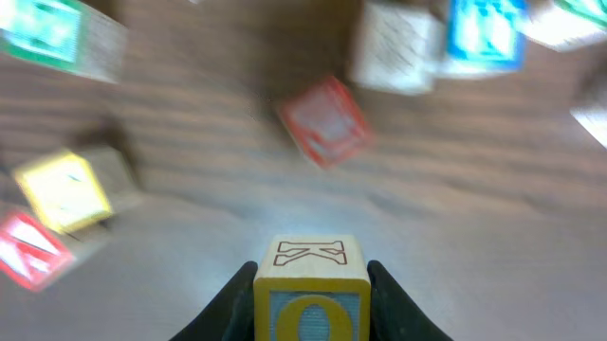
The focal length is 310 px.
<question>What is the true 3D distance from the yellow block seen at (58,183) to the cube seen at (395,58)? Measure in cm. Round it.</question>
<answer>16 cm or so.</answer>
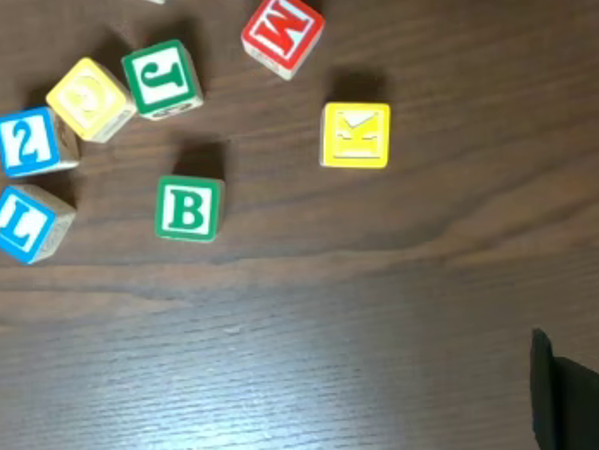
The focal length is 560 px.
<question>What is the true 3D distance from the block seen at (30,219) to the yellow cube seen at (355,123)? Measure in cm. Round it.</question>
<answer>17 cm or so.</answer>
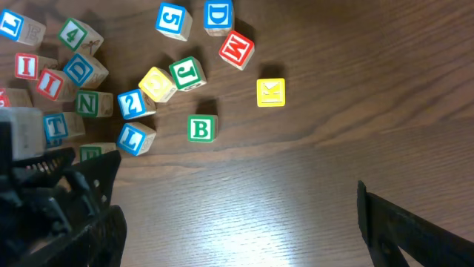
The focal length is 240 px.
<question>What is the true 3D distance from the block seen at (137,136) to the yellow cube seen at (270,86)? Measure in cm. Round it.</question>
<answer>17 cm or so.</answer>
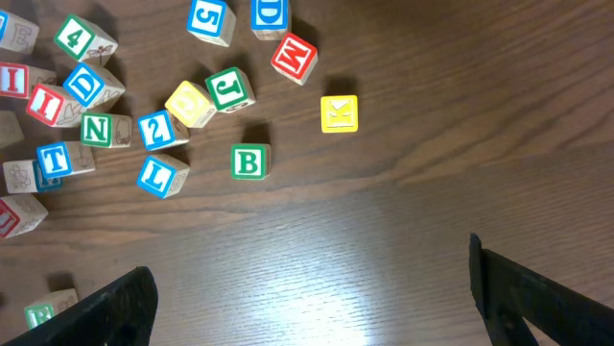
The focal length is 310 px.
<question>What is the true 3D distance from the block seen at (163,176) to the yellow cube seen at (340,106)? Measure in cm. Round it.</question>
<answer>17 cm or so.</answer>
